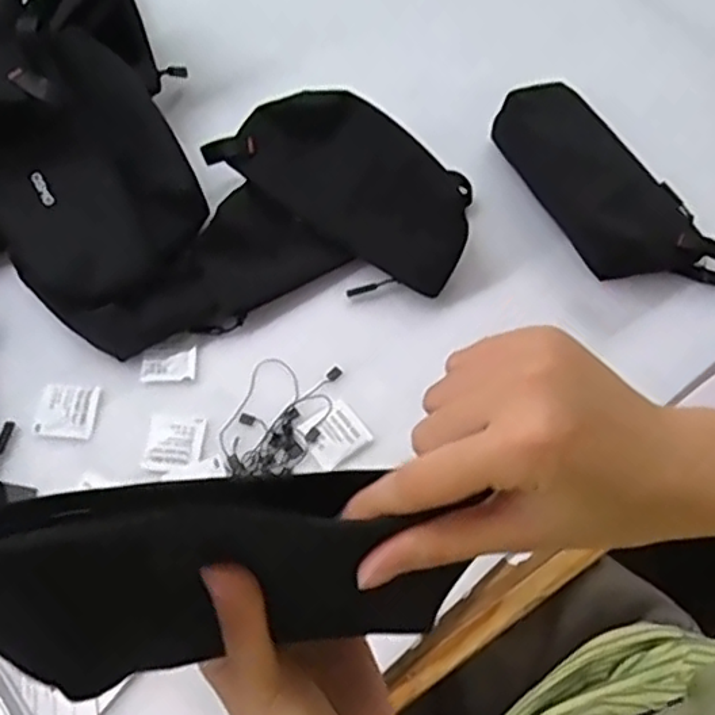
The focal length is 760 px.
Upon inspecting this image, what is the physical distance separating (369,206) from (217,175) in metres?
0.125

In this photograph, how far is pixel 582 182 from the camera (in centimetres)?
57.2

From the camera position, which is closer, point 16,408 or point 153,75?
point 16,408

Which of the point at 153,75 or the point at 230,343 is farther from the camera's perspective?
the point at 153,75

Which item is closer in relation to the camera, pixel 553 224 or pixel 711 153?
pixel 553 224

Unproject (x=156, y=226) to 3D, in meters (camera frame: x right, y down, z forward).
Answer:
(-0.148, -0.096, 0.556)

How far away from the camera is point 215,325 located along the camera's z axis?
0.564 meters

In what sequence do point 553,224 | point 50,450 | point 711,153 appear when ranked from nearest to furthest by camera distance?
point 50,450 → point 553,224 → point 711,153

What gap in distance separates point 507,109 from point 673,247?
0.168 m

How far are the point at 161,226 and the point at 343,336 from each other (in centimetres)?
15.6

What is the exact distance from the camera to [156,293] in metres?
0.547

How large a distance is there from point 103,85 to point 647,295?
0.435 metres

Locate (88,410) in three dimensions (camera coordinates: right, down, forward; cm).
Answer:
(-19.1, 3.8, 53.9)

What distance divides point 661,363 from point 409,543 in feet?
1.171

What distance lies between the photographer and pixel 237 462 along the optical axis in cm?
52.2

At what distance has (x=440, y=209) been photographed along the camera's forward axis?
22.05 inches

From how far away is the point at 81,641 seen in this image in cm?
25.8

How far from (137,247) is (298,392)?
0.158m

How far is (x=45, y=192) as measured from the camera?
1.815 feet

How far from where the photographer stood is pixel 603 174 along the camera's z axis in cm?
56.9

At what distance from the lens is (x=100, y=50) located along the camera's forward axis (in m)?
0.582

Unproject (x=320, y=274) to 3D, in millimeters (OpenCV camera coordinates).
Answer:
(-28, -64, 578)

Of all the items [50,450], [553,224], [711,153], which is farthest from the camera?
[711,153]
